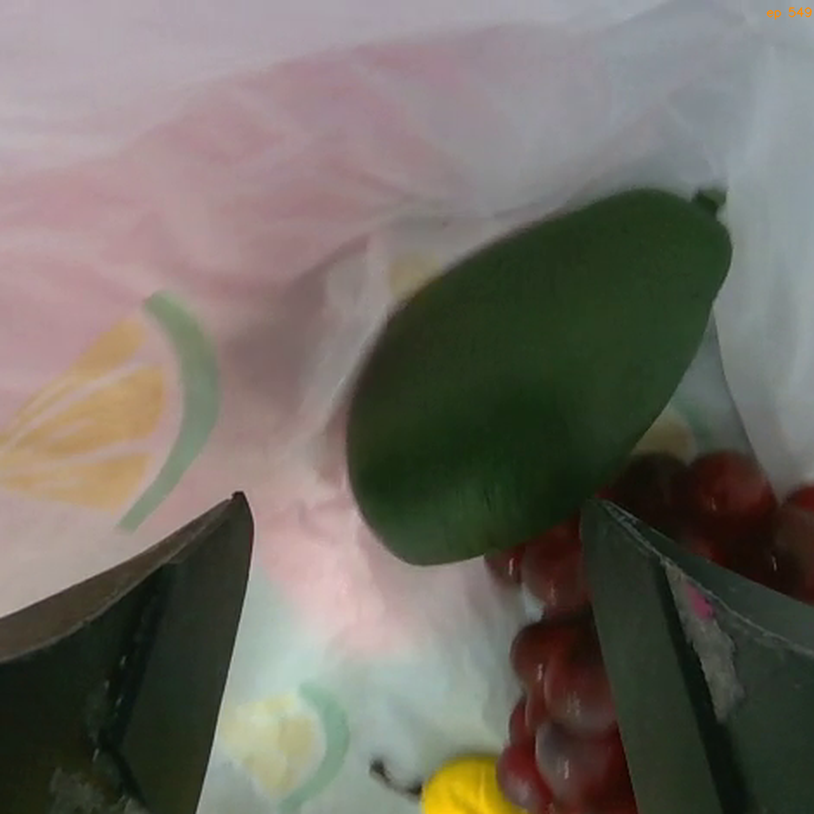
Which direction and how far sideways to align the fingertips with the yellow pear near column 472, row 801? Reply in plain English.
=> Roughly 0.7 inches to the right for the yellow pear near column 472, row 801.
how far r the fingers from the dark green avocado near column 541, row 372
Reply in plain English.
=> It's 1.6 inches.
